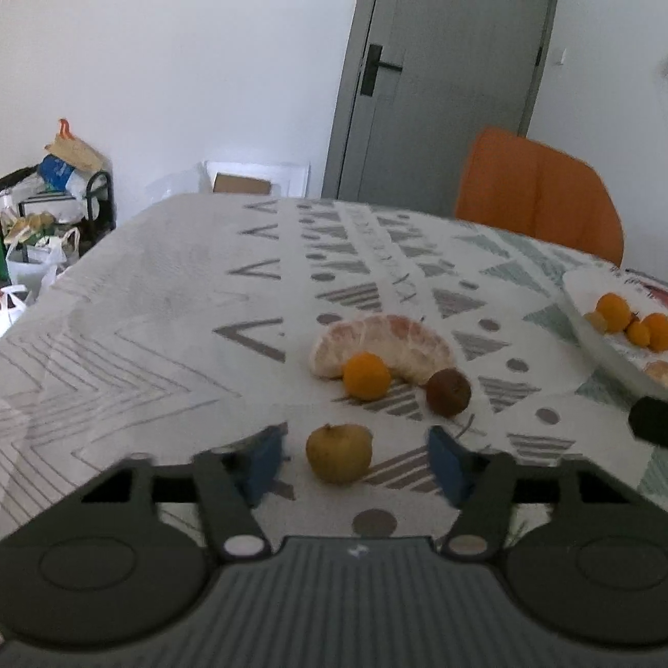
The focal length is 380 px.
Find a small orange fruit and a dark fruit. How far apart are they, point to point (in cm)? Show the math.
Small orange fruit: pixel (367, 379), depth ≈ 19.5 cm
Dark fruit: pixel (447, 388), depth ≈ 19.6 cm
Gap in the image plane ≈ 4.2 cm
Depth gap = 19.6 - 19.5 = 0.1 cm
Straight-line distance = sqrt(gap in the image plane^2 + depth gap^2) = sqrt(4.2^2 + 0.1^2) = 4.2 cm
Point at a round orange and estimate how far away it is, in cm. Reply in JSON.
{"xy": [662, 330], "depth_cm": 29.7}
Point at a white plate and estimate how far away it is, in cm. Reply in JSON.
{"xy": [585, 283], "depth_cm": 33.2}
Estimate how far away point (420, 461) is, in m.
0.18
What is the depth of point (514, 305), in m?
0.32
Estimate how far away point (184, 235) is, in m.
0.33
